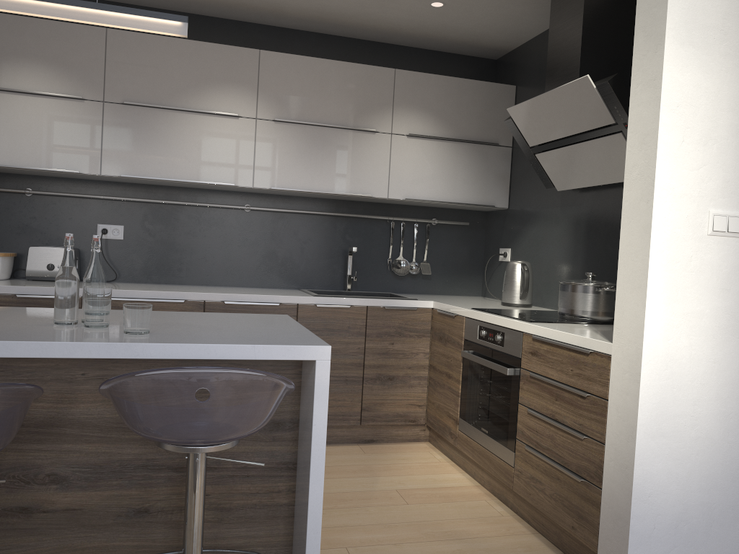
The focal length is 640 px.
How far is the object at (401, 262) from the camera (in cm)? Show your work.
Edges: (402, 221), (402, 275)
Physical span ~ 36.5 cm
Span in the image = 275 - 221 = 54 px
Distance = focal length * physical span / span in the image = 640 * 36.5 / 54 = 432.6 cm
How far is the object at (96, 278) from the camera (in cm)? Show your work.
Edges: (96, 234), (96, 327)
Physical span ~ 26.5 cm
Span in the image = 327 - 234 = 93 px
Distance = focal length * physical span / span in the image = 640 * 26.5 / 93 = 182.4 cm
